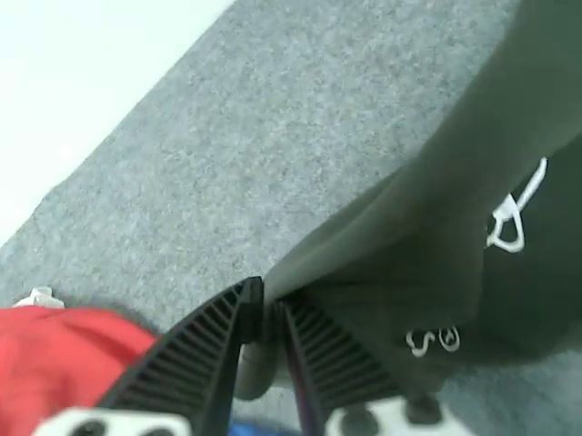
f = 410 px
the surface at 64,332 compared to the surface at 289,77, nearer: the surface at 64,332
farther object (the surface at 207,64 | the surface at 343,332): the surface at 207,64
3D dist the surface at 64,332 to the surface at 331,374: 0.276 metres
